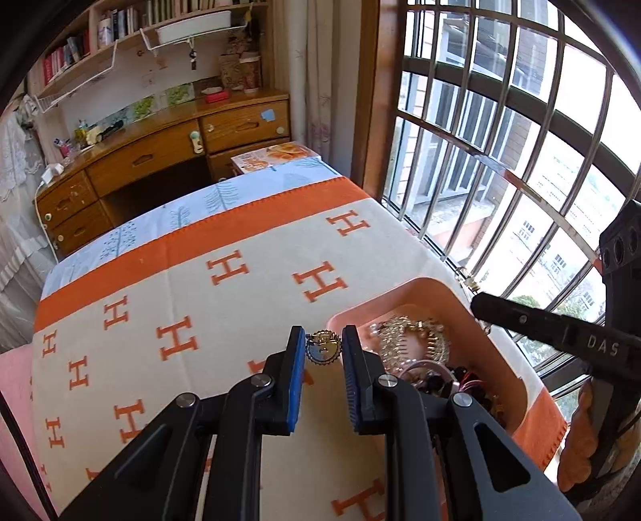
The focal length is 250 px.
Input: how far between the point at (168, 320) and the point at (188, 317)
Measure in inches. Format: JSON
Output: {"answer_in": 1.0}
Input: Tell me which of the point at (170, 458) and the point at (168, 320) sits nearer to the lens. Format: JSON
Output: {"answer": "point at (170, 458)"}
Input: please estimate depth for the point at (220, 408)
Measure in inches. Format: JSON
Output: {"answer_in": 2.7}
Input: How far away from the viewer does the point at (420, 378) sit (inches)? Format: JSON
Output: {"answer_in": 7.5}
